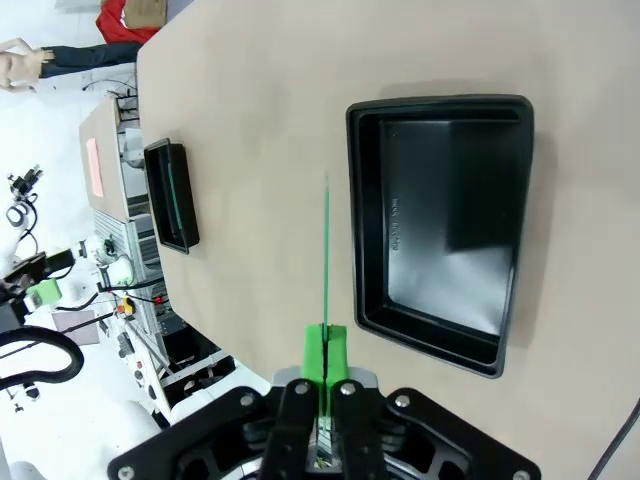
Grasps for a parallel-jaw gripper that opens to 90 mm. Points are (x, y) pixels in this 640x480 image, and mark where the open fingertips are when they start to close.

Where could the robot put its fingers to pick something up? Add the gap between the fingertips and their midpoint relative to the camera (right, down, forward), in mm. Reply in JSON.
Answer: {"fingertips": [[499, 236], [548, 247]], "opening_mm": 36, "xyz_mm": [136, -5, 212]}

